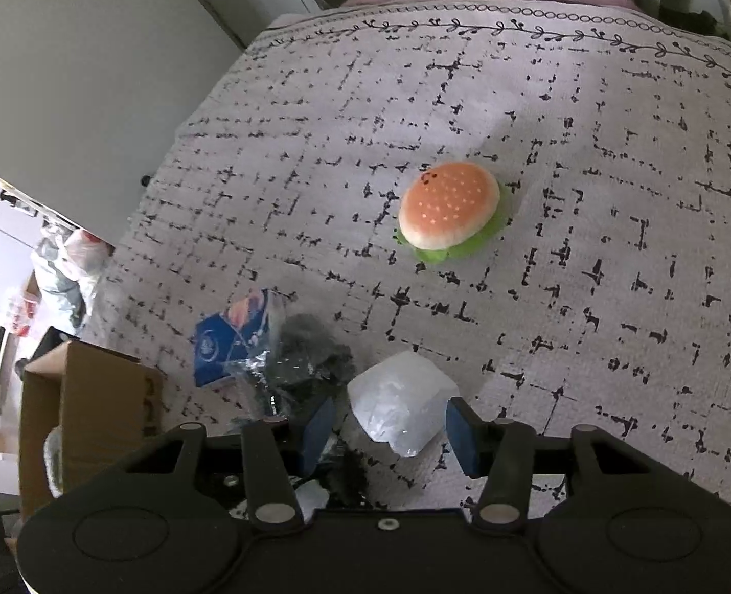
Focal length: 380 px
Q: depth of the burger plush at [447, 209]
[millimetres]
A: 189 mm
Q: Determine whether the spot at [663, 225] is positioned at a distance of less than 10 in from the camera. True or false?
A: true
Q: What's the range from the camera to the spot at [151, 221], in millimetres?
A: 373 mm
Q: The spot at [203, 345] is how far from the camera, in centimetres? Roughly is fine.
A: 25 cm
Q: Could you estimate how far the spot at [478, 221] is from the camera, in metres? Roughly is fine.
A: 0.19 m
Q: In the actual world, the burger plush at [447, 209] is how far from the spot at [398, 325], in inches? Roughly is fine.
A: 3 in
